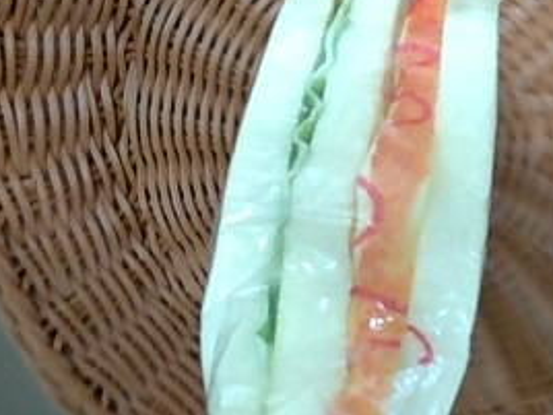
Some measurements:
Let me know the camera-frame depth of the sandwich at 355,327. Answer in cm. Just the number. 13
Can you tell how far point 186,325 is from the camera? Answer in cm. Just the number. 31
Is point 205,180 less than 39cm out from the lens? yes
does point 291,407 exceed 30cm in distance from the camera no
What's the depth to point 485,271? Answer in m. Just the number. 0.27
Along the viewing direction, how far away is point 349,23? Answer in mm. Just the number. 171
